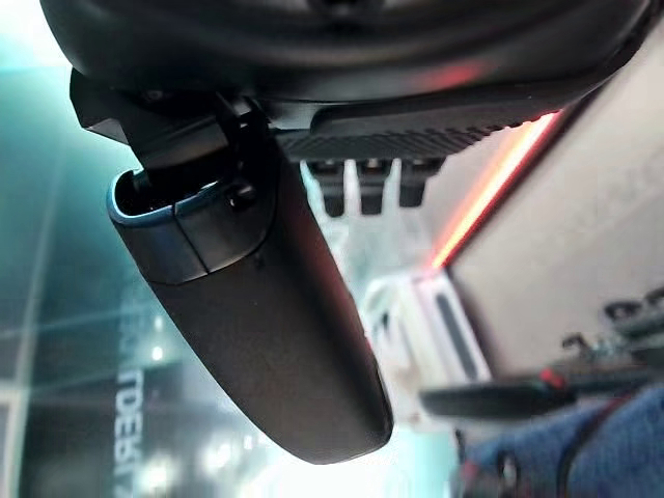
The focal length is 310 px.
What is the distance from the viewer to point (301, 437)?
0.344 feet

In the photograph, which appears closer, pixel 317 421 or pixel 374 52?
pixel 374 52

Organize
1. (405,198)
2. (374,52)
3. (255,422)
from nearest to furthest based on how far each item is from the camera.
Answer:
1. (374,52)
2. (255,422)
3. (405,198)

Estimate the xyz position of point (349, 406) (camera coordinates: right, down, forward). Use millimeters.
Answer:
(5, 45, 97)

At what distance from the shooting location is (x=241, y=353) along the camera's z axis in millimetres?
78

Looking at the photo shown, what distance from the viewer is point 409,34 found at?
0.048m

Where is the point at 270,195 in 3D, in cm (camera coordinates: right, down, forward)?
(-1.3, -1.3, 6.6)

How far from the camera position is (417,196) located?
0.460ft

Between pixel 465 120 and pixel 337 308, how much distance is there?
0.052 meters

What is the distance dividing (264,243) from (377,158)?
43 millimetres

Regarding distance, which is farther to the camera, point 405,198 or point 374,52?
point 405,198

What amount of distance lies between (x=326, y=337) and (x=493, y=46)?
0.069 m

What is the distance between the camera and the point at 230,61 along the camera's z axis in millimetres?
50

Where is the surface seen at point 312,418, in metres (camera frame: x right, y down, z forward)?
(-0.006, 0.047, 0.093)

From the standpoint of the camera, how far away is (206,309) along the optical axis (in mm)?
71

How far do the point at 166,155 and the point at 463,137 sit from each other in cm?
6.5

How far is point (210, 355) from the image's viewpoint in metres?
0.079

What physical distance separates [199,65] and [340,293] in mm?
57

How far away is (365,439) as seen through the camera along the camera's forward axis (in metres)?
0.126

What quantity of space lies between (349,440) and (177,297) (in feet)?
0.294

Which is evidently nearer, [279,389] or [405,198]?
[279,389]

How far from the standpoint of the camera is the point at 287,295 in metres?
0.072

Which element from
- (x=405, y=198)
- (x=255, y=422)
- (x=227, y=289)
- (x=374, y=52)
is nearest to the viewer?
(x=374, y=52)
